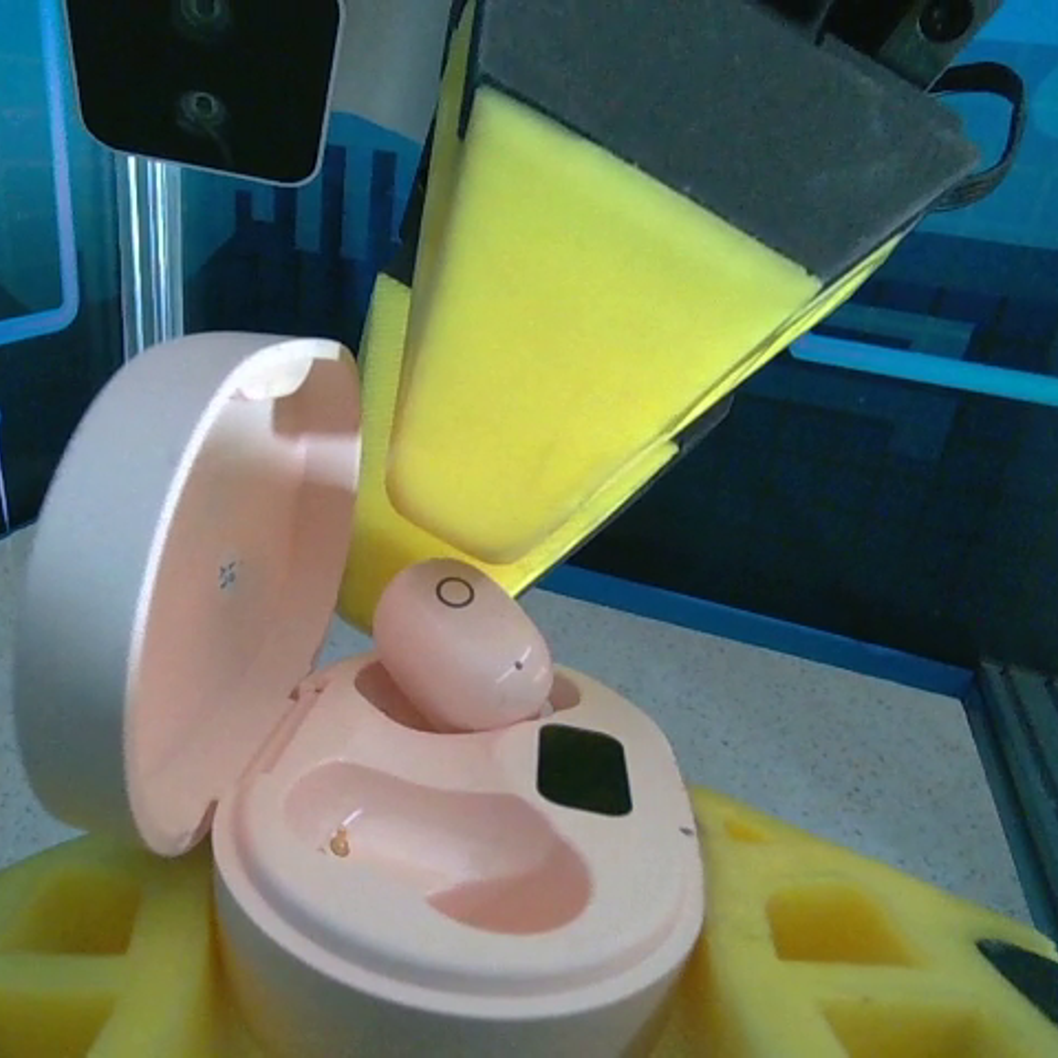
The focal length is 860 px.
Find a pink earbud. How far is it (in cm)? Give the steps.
Location: (457, 644)
Endpoints: (403, 572), (516, 721)
Apparent span = √((516 - 403)² + (721 - 572)²) = 187 px
Actual span ≈ 1.9 cm
Distance = focal length · actual span / apparent span = 860 · 1.9 / 187 = 8.7 cm
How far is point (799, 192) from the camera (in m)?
0.077
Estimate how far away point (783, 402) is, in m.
0.624
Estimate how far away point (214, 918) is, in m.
0.064
